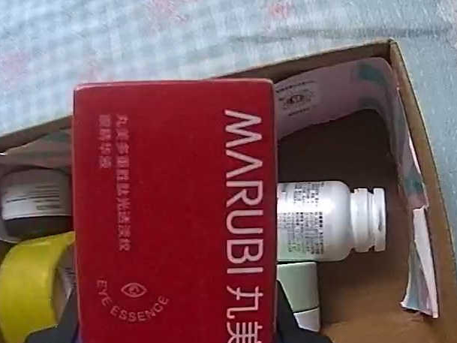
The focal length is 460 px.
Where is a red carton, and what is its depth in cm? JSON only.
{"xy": [175, 163], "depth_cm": 9.2}
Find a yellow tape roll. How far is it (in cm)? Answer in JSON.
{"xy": [29, 285], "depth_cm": 27.0}
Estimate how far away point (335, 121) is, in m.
0.297
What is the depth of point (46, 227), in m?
0.339
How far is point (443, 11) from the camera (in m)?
0.277
